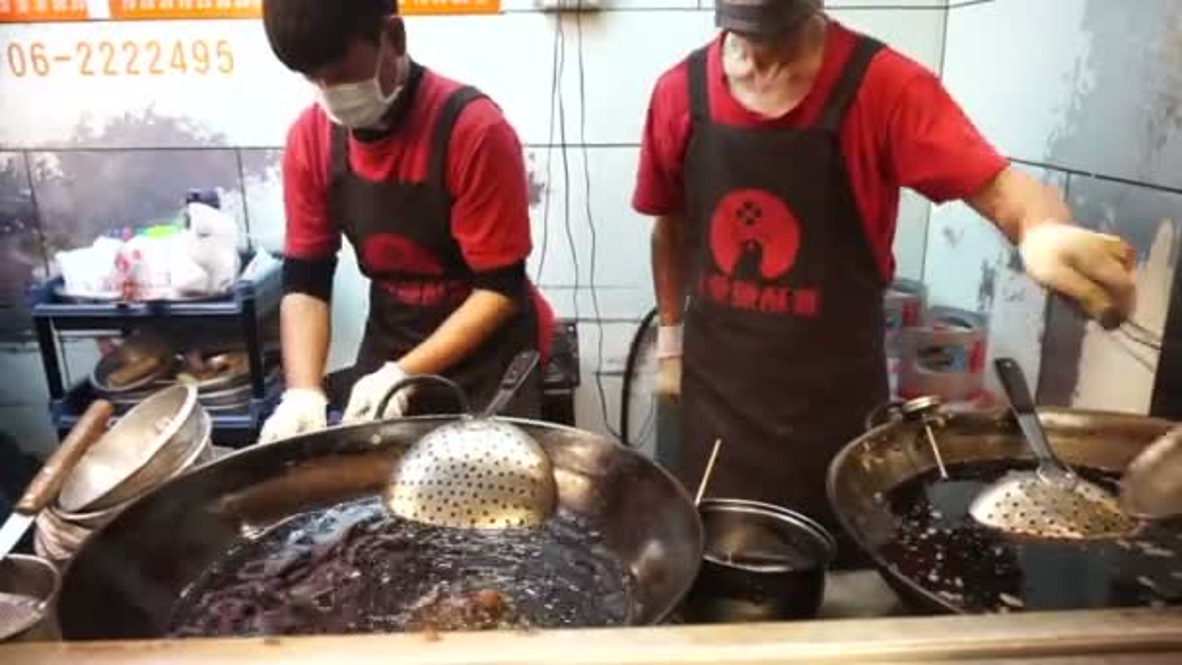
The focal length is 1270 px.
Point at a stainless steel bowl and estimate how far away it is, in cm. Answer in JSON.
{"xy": [759, 564], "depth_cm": 171.6}
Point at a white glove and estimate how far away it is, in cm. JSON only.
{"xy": [1083, 269], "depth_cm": 193.6}
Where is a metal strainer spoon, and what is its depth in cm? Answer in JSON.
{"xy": [1046, 485], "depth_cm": 187.6}
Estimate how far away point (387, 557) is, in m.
1.902
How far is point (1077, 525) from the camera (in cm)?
182.6
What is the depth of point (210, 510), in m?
1.971
